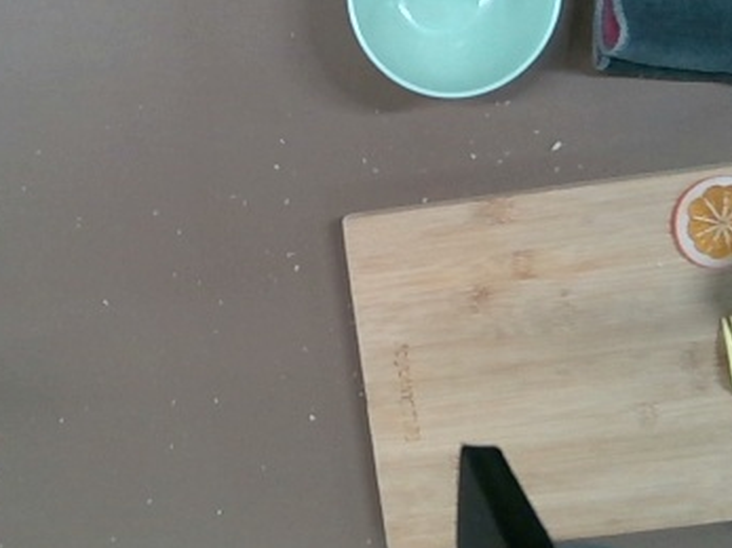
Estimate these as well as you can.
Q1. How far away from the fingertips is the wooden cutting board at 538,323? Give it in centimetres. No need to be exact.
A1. 40 centimetres

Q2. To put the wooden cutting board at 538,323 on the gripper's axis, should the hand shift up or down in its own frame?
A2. down

